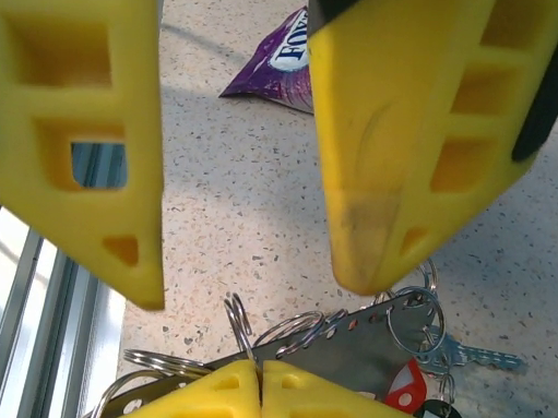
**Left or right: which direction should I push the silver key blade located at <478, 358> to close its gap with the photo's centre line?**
left

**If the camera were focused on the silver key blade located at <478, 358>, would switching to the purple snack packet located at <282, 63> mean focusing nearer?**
no

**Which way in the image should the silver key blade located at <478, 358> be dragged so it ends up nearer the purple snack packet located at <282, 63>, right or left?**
left

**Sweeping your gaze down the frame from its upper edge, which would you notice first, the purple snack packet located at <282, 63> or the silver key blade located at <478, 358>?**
the purple snack packet

